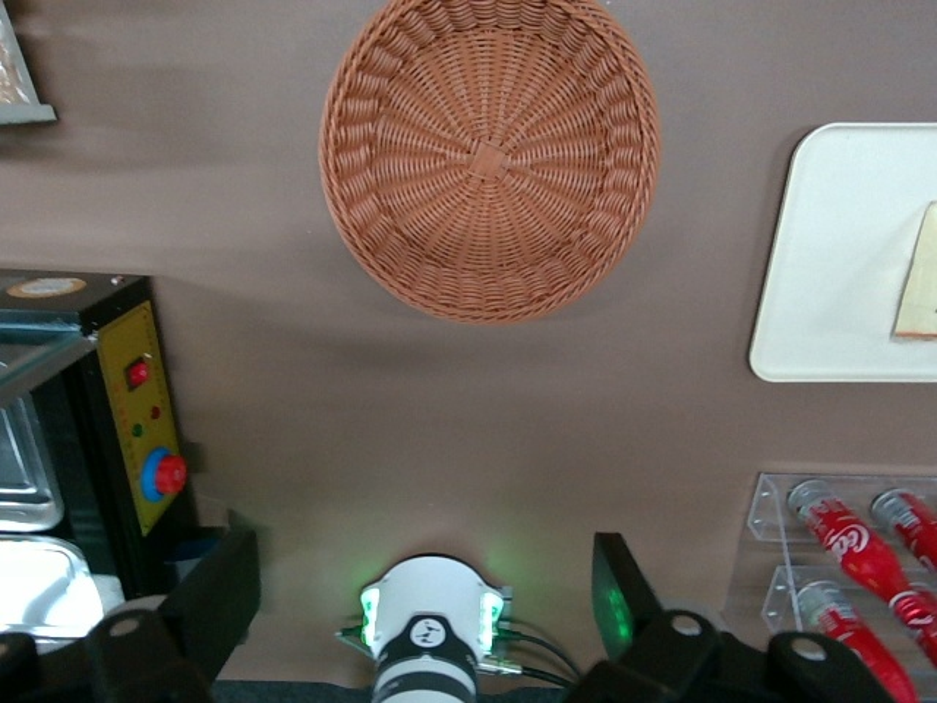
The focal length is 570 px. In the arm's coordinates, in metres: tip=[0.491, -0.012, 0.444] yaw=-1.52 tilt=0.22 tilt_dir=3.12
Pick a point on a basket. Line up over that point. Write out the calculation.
Basket: at (491, 154)
Where the gripper would land: (463, 245)
Error right in the image: about 0.027 m
Error up in the image: about 0.085 m
Image right, in the arm's axes = (cos(yaw), sin(yaw)) = (cos(-1.52), sin(-1.52)) = (0.051, -0.999)
Image up, in the arm's axes = (-sin(yaw), cos(yaw)) = (0.999, 0.051)
Move = error right * image right + error up * image up = 0.027 * (0.051, -0.999) + 0.085 * (0.999, 0.051) = (0.086, -0.023) m
New position = tip + move = (0.491, -0.012) + (0.086, -0.023) = (0.577, -0.035) m
Distance to move = sqrt(0.086^2 + (-0.023)^2) = 0.089 m
Lined up to begin with (within 0.02 m)? 0.089 >= 0.02, so no
